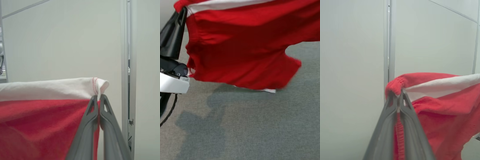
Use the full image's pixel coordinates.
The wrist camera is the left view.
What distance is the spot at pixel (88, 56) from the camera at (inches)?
25.9
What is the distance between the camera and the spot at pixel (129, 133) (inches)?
21.7
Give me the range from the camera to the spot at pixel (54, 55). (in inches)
31.1
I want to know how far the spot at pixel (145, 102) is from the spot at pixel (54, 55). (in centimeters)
64.0
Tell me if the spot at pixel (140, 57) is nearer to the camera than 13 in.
no
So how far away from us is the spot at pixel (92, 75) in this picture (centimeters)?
65.4
